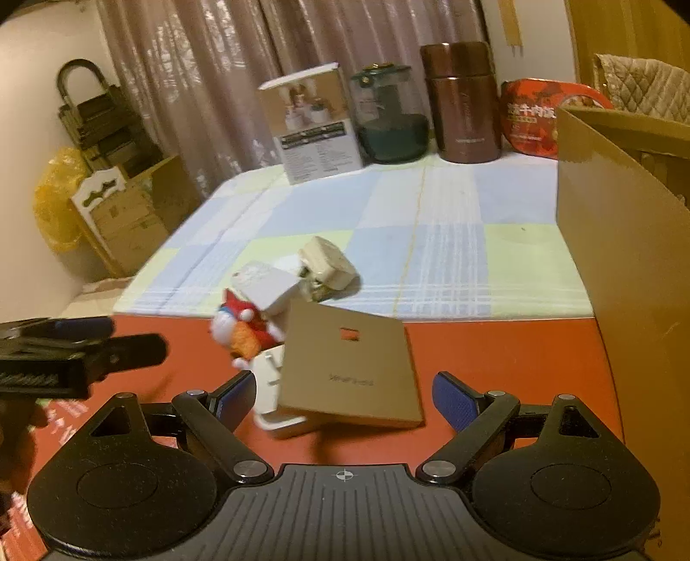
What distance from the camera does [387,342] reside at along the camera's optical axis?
222 mm

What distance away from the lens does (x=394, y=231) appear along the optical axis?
0.347 m

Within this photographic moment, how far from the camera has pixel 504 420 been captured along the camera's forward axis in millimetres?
75

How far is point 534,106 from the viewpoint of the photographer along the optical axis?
370 millimetres

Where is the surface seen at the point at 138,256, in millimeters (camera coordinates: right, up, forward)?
(-825, 170, 1103)

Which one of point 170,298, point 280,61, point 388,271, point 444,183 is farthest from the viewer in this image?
point 280,61

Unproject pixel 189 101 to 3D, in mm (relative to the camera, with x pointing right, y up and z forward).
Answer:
(-798, 1026, 1306)

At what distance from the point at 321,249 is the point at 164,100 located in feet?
5.775

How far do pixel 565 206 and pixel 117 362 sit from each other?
0.366 metres

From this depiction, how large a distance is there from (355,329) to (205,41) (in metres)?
1.663

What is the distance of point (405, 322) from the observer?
0.820 ft

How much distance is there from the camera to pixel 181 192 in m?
1.088

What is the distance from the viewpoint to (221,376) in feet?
0.841

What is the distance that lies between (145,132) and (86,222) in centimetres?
81.6

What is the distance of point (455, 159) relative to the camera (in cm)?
44.7

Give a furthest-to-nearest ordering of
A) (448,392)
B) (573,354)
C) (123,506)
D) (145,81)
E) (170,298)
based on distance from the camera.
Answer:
(145,81) → (170,298) → (573,354) → (448,392) → (123,506)

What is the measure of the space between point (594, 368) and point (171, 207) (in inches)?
49.18

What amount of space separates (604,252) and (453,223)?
0.181 m

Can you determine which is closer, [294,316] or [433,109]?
[294,316]

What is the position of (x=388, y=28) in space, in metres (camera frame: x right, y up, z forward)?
(0.179, 1.088, 0.950)

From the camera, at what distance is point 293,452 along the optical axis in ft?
0.627

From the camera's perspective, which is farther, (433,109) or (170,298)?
(433,109)

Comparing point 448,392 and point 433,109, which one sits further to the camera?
point 433,109
